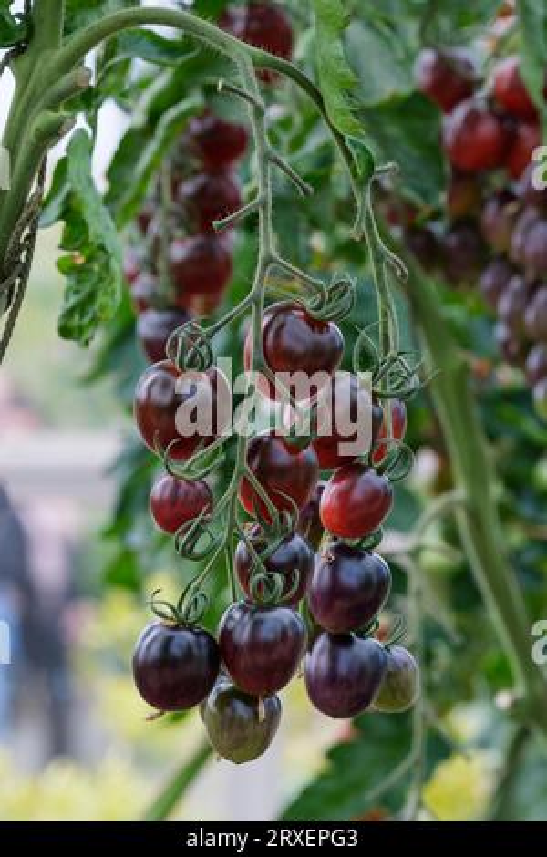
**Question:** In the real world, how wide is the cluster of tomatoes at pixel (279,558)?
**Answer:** about 8.3 cm

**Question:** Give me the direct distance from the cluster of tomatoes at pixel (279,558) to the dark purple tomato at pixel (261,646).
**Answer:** about 3.7 cm

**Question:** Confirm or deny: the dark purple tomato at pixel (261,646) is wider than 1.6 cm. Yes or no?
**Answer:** yes

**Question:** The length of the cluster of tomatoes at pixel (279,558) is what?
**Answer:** about 16.1 cm

